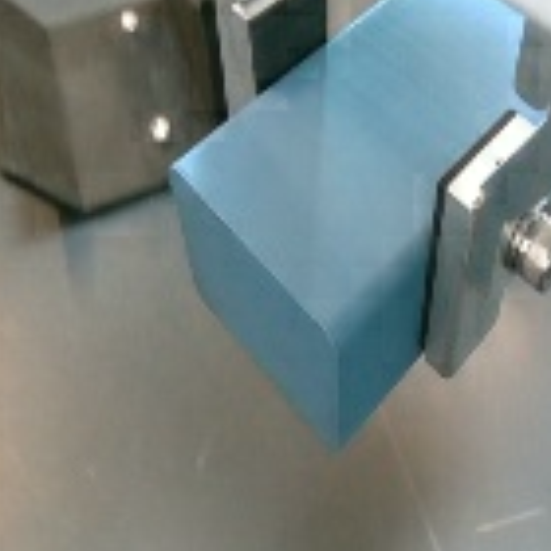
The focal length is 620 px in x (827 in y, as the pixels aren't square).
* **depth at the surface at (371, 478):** 24.1cm
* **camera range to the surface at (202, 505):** 24.0cm
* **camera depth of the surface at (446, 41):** 14.0cm
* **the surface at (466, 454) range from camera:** 24.3cm
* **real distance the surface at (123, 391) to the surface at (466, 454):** 14.6cm
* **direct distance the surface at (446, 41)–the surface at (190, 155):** 6.1cm
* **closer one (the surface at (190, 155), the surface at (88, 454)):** the surface at (190, 155)
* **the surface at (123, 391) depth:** 26.8cm
